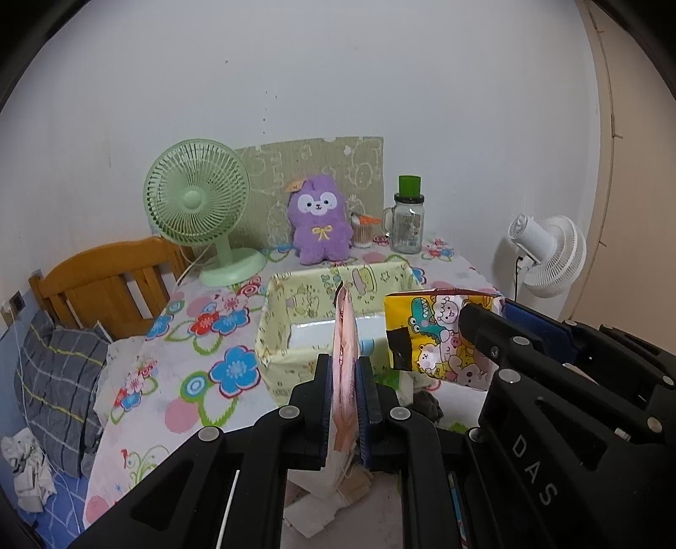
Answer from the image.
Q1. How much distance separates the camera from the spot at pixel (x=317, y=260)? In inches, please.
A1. about 23.1 inches

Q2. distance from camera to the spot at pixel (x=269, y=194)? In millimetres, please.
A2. about 624 millimetres

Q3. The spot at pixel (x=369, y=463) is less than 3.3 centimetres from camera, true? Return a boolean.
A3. false

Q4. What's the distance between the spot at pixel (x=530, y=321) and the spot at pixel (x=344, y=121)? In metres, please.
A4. about 0.637 metres

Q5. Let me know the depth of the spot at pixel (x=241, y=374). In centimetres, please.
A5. about 33.2 centimetres

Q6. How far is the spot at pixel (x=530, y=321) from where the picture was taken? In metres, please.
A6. about 0.103 metres

